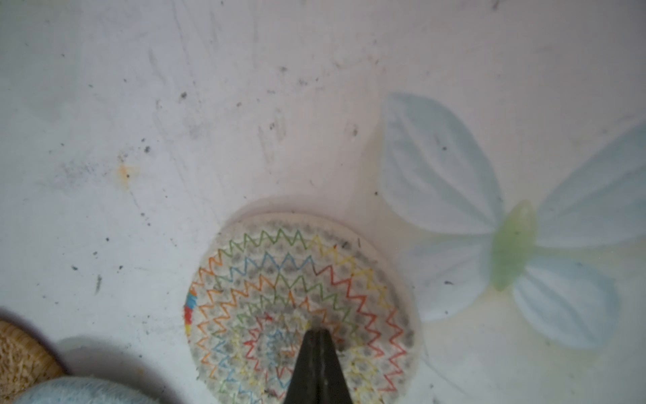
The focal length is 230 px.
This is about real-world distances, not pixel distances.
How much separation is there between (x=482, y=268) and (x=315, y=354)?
0.07 metres

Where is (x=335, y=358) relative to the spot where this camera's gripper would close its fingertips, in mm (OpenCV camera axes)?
(8, -5, -17)

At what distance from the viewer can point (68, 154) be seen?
0.334 ft

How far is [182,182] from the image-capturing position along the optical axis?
0.317 ft

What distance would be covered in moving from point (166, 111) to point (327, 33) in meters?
0.07

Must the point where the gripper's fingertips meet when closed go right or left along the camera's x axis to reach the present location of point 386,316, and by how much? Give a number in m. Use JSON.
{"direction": "right", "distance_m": 0.028}

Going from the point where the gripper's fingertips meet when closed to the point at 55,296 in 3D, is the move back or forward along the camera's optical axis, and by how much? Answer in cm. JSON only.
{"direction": "forward", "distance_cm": 2.4}

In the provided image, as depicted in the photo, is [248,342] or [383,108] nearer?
[383,108]

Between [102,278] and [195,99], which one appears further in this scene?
[102,278]

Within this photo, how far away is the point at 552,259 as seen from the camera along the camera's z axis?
83 millimetres

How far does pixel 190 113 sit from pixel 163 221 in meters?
0.05

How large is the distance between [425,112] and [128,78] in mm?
115

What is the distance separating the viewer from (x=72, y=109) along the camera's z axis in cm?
9.7

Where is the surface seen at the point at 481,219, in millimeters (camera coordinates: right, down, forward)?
(61, 2, 83)

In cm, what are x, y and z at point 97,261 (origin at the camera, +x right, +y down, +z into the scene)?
(-10.7, 2.1, 11.0)

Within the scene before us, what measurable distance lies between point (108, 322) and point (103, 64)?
0.11m

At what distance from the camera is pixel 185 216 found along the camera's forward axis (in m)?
0.10

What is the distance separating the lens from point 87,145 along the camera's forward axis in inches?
3.91

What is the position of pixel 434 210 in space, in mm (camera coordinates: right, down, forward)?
(44, -1, 85)

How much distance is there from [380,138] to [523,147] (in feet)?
0.15

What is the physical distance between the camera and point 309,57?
8.0cm

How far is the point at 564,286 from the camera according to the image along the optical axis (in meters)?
0.08

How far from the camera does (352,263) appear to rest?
0.08m

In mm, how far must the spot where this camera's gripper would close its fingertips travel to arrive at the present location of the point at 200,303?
53
